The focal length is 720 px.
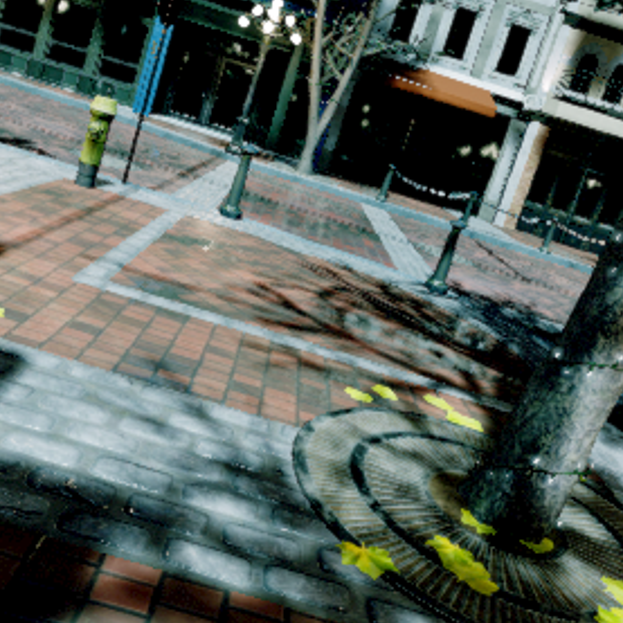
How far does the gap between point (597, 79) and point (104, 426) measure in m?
20.7

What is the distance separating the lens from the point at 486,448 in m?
4.04

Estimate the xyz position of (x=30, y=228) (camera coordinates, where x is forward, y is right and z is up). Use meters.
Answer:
(5.41, -2.16, 0.66)

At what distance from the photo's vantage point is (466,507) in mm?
3309

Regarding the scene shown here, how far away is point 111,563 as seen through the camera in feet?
7.43

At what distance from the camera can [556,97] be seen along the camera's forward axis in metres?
19.9

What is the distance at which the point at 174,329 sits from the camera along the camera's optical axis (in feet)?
14.2

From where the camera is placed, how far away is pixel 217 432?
3.23m

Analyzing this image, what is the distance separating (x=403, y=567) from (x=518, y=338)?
5.17 meters

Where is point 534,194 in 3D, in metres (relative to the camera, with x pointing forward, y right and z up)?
(21.03, 6.49, 3.52)

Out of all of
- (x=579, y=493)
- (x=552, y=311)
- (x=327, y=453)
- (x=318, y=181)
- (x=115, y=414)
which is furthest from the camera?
(x=318, y=181)

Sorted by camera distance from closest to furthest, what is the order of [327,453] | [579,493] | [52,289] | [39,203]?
1. [327,453]
2. [579,493]
3. [52,289]
4. [39,203]

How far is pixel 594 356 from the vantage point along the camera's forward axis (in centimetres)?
302

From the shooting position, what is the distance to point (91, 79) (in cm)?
1973

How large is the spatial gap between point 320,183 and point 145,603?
14.5 m

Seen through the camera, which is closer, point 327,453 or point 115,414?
point 115,414

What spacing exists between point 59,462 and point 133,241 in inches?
139

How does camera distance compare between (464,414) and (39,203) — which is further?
(39,203)

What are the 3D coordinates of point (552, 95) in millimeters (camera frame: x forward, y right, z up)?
(20317, 6892, 6285)

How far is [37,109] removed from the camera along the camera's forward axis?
14352 millimetres

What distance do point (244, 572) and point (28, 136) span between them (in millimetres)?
9758

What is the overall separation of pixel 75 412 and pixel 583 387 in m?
2.09

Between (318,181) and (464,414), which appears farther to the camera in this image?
(318,181)
